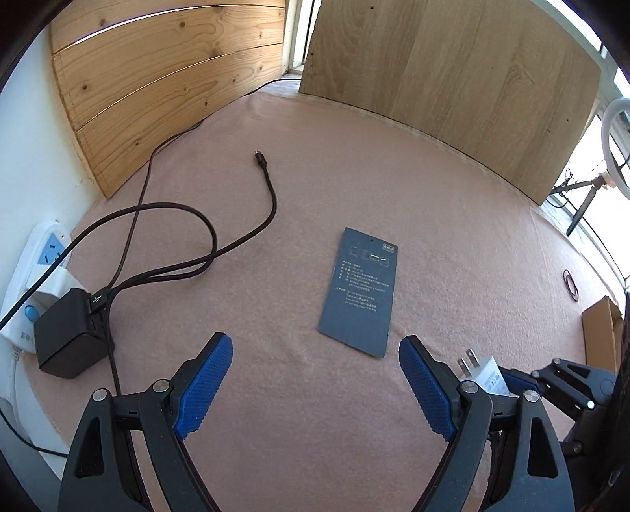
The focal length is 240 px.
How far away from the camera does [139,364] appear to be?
0.12m

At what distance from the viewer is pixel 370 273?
187mm

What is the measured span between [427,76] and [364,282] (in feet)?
1.24

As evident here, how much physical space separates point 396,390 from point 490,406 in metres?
0.10

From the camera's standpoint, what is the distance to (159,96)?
183mm

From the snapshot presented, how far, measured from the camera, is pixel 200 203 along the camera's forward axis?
199mm

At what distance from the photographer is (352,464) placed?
0.12m

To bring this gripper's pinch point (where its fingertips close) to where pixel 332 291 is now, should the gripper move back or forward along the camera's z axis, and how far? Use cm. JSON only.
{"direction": "forward", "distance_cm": 4.4}

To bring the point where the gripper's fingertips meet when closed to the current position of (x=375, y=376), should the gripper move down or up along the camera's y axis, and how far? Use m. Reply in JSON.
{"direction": "down", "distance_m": 0.038}

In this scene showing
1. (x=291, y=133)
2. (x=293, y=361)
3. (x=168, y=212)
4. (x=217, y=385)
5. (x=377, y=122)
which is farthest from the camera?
(x=377, y=122)

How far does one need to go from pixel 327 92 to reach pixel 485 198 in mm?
325

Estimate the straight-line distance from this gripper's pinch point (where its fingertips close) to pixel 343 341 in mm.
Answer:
36

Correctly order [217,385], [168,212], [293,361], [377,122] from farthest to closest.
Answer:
[377,122] > [168,212] > [293,361] > [217,385]

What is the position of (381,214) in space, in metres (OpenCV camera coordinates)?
(0.063, -0.051, 0.223)

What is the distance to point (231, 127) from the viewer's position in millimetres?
270

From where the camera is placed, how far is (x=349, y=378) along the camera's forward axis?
14.5cm

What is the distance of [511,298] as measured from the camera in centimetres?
19.9

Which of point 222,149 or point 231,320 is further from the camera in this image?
point 222,149

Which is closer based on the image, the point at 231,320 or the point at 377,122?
the point at 231,320

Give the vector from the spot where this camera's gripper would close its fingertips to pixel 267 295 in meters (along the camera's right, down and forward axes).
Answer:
(-0.034, -0.016, 0.036)

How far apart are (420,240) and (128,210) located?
24.2cm

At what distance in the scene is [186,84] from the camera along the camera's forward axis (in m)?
0.21

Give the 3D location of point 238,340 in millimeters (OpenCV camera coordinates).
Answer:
(-50, 47, 147)

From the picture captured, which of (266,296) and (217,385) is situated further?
(266,296)

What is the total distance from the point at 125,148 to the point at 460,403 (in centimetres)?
33.2

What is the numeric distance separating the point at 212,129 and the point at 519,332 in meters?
0.44

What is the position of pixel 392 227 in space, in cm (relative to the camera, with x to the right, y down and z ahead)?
(7.1, -3.8, 21.7)
